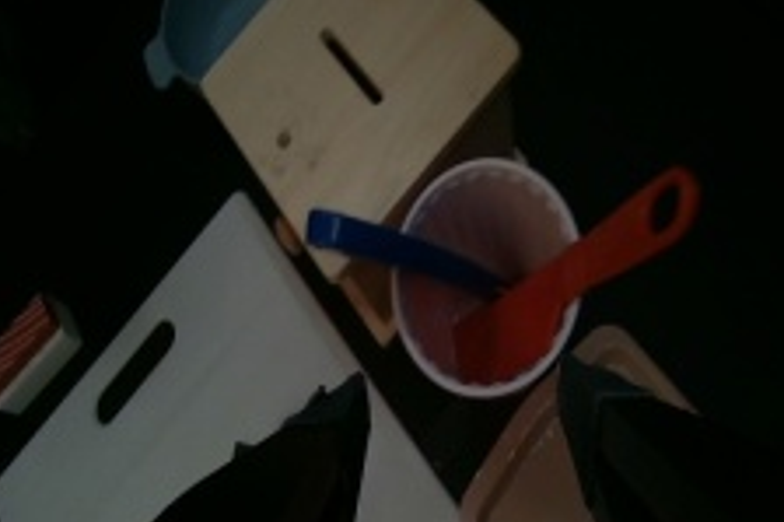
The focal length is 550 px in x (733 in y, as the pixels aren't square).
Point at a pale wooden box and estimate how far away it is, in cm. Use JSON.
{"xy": [369, 71], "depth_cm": 32.8}
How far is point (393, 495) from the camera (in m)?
0.372
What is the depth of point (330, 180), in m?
0.313
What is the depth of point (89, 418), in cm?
42.7
